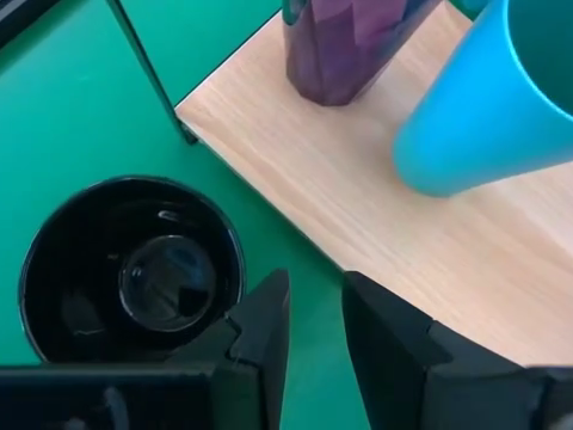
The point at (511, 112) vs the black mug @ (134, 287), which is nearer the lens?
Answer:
the point at (511, 112)
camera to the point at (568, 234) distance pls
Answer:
0.265 m
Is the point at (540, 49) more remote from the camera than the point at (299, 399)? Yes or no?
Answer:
no
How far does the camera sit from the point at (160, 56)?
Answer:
0.310 m
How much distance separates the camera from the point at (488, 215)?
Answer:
0.261 m
